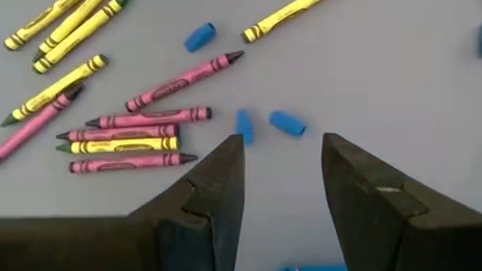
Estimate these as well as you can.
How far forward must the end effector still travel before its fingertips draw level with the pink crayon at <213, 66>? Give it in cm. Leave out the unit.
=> 13.0
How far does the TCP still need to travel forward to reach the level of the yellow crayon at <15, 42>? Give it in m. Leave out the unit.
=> 0.152
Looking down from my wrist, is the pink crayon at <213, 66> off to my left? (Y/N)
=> Y.
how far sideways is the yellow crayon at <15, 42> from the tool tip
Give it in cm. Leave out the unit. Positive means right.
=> -19.0
